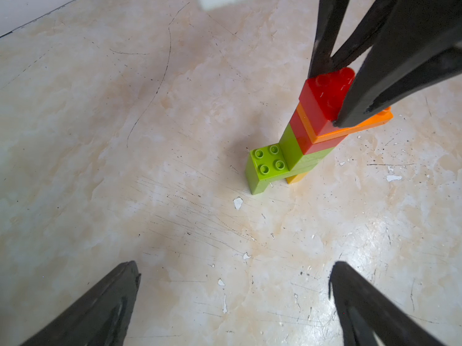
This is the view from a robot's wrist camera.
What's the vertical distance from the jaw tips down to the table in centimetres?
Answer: The tips are 14.3 centimetres up.
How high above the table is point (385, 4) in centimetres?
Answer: Its height is 17.7 centimetres.
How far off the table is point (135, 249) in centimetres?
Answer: It's 0.0 centimetres up.
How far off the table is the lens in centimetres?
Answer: It's 25.0 centimetres up.
